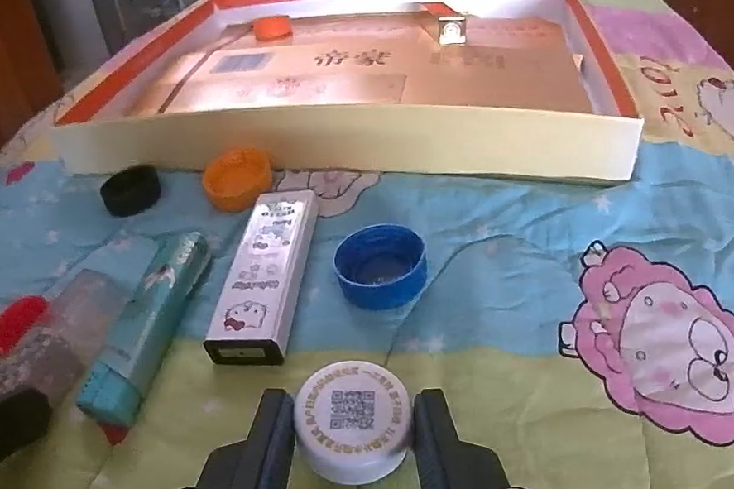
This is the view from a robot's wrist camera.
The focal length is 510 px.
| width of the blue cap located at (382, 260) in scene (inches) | 1.2 |
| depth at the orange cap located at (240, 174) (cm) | 22.4 |
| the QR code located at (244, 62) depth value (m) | 0.320 |
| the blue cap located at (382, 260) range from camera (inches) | 6.9 |
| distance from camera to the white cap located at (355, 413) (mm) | 118 |
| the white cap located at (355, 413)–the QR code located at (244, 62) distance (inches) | 10.9 |
